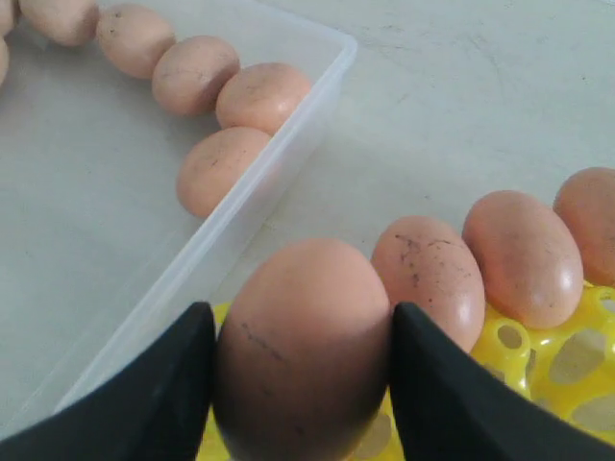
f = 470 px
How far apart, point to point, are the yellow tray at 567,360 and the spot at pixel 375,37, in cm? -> 25.6 cm.
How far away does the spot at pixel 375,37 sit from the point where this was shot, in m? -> 0.359 m.
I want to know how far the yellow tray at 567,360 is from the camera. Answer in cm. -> 20.2 cm.
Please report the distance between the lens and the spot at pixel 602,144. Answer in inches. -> 12.1 in.
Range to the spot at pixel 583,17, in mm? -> 386 mm.
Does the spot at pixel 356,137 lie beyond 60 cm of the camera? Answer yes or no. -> No.
